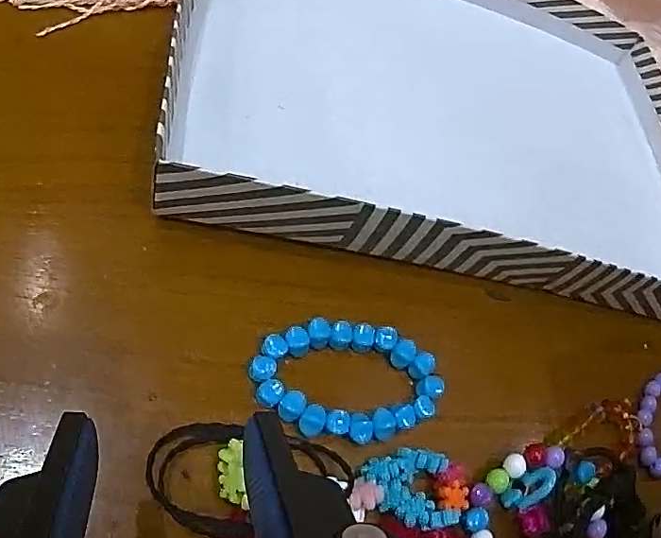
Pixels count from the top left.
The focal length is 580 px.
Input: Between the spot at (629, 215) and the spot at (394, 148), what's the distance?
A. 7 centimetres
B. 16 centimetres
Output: B. 16 centimetres
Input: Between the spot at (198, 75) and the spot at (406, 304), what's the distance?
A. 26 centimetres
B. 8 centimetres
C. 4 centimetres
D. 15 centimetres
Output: D. 15 centimetres
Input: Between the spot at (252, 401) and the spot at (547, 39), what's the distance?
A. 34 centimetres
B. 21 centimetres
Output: A. 34 centimetres
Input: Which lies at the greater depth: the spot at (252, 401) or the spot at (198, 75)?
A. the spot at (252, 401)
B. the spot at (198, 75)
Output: B. the spot at (198, 75)
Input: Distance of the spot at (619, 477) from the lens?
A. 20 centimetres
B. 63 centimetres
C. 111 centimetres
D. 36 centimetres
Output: A. 20 centimetres
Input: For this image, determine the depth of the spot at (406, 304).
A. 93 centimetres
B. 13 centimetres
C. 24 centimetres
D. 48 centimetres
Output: C. 24 centimetres
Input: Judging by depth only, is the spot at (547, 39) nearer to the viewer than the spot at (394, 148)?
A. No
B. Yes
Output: A. No
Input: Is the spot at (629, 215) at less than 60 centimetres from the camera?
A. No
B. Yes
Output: B. Yes
